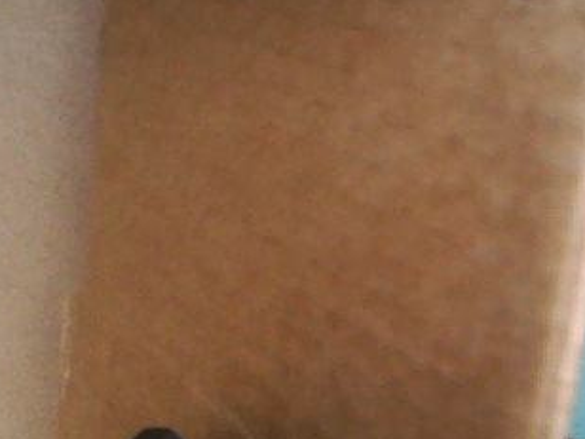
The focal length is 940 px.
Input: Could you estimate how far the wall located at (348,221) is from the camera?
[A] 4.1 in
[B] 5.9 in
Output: [A]
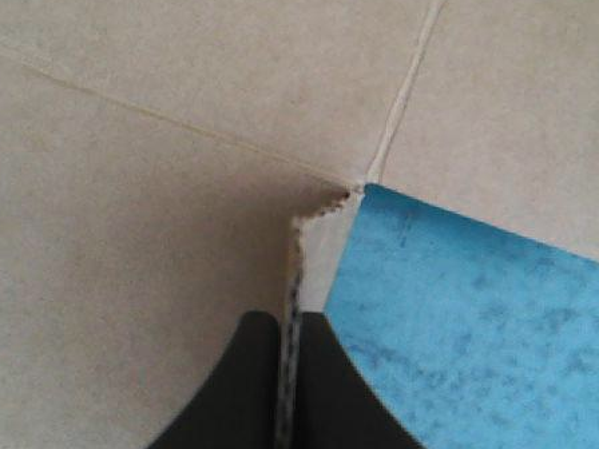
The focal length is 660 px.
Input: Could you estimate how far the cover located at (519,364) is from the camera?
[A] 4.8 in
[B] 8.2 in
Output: [B]
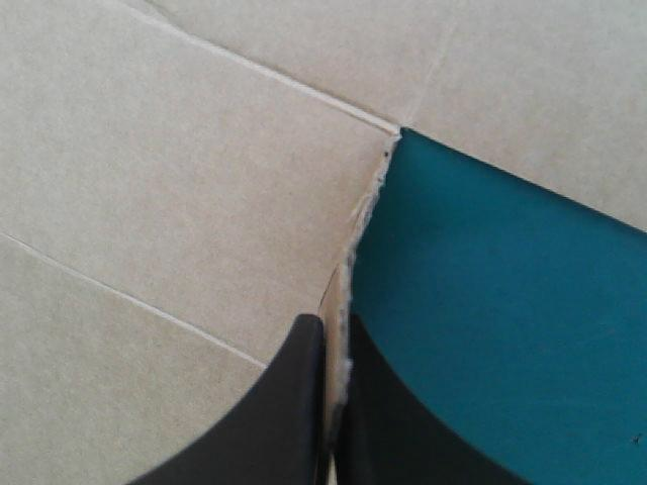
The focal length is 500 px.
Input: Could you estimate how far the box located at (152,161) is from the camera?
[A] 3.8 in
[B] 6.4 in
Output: [B]
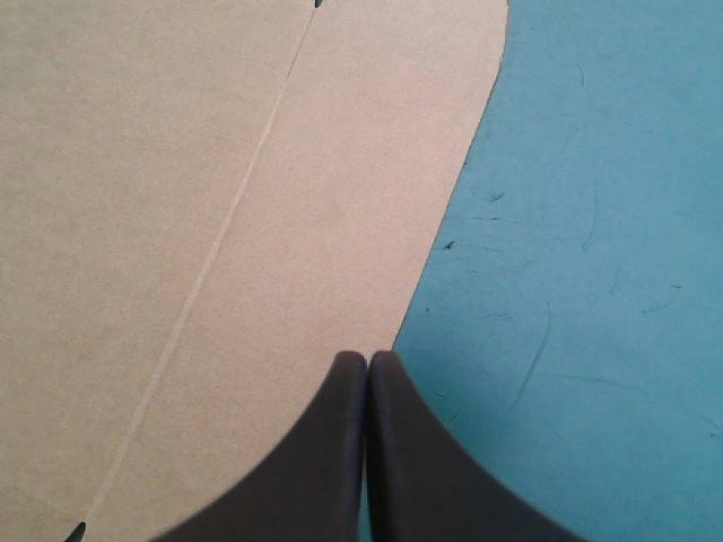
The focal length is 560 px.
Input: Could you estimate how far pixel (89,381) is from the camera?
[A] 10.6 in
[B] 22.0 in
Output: [A]
